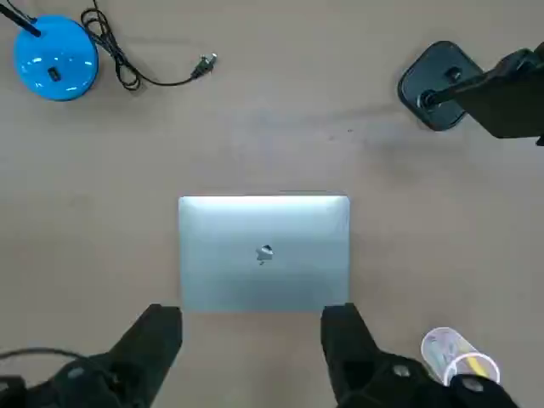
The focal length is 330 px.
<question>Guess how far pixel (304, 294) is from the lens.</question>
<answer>approx. 60 centimeters</answer>
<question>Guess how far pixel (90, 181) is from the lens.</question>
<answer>approx. 59 centimeters</answer>
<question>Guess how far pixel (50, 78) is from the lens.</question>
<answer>approx. 56 centimeters</answer>
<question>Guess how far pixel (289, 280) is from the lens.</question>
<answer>approx. 60 centimeters</answer>
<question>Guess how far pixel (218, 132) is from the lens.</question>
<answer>approx. 58 centimeters</answer>
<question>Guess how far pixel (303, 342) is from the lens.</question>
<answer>approx. 62 centimeters</answer>
